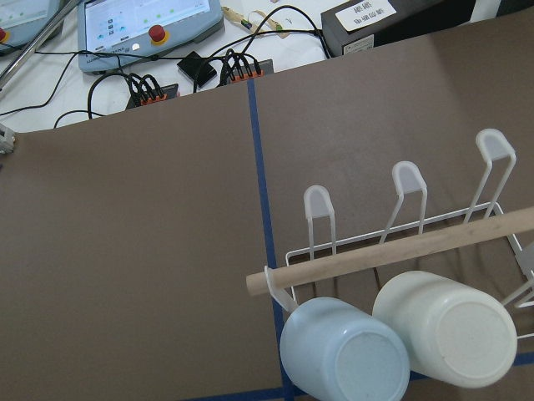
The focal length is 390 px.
Input: Whats the length of the cup @ column 456, row 332
Give it in inches. Reply in plain English.
Output: I'd guess 3.8in.
Input: For a 4in opening, is the cup @ column 456, row 332 narrow enough? Reply YES or NO.
Output: YES.
Input: Tell me the distance between the camera and the wooden rod @ column 516, row 221. Give it in inches. Reply in plain English.
Output: Close to 9.2in.
